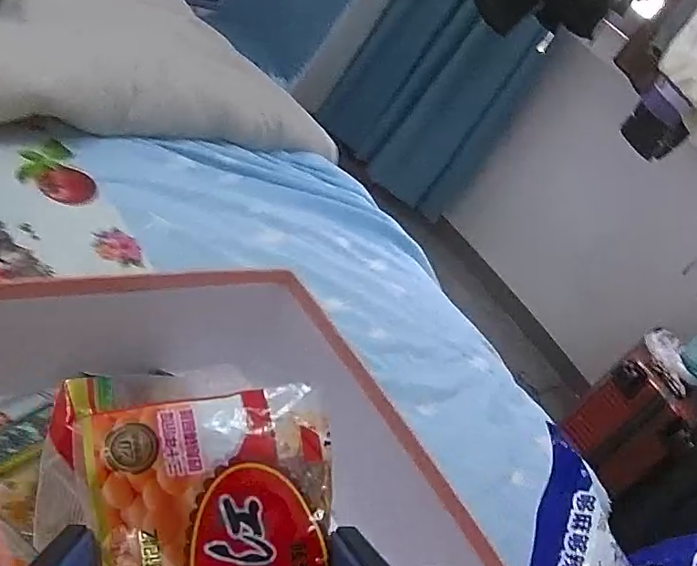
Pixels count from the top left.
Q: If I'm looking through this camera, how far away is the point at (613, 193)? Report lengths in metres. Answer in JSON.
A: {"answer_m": 2.128}
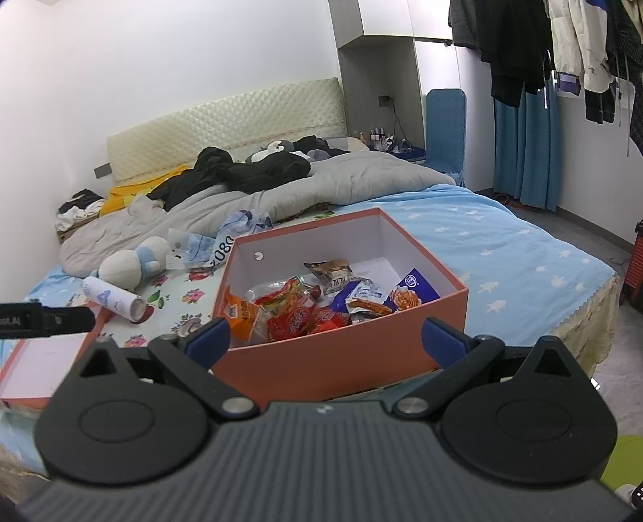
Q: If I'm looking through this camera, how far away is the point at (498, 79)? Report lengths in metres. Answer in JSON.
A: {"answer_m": 1.047}
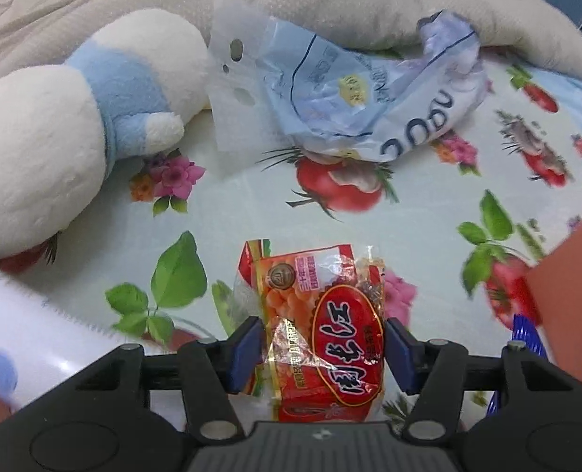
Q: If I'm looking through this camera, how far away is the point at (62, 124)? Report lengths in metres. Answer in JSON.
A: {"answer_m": 0.149}
